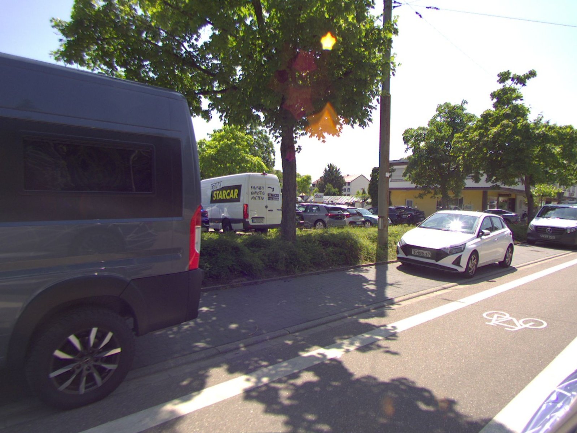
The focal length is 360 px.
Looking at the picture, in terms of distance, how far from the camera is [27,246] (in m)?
2.39

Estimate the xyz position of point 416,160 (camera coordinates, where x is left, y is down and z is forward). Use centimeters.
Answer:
(-962, -404, 2712)

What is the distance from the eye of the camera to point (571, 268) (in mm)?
10052

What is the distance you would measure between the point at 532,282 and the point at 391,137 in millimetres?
5275

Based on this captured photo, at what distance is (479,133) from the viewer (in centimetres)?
2000

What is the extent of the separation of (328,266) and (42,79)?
258 inches

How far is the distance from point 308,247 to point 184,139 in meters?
5.85

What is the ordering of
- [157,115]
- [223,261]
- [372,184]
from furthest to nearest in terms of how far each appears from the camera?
[372,184] > [223,261] > [157,115]

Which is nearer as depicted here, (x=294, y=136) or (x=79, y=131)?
(x=79, y=131)

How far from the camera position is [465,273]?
8.33 metres

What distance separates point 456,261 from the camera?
8.06 metres

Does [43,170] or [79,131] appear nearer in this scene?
[43,170]

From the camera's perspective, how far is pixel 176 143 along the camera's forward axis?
3118 mm

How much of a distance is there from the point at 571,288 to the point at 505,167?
14333 millimetres

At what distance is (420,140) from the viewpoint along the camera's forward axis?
98.8 feet

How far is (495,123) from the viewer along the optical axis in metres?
20.3

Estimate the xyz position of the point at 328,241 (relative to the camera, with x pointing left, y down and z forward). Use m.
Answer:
(-1.03, 0.62, 9.29)

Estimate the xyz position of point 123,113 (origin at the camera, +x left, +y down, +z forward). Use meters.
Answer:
(1.32, -0.79, 2.82)

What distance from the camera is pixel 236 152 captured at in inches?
1406

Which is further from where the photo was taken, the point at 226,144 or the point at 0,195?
the point at 226,144

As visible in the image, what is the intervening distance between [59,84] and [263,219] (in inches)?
479

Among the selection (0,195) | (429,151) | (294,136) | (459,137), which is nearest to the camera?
(0,195)

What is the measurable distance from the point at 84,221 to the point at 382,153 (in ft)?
31.8
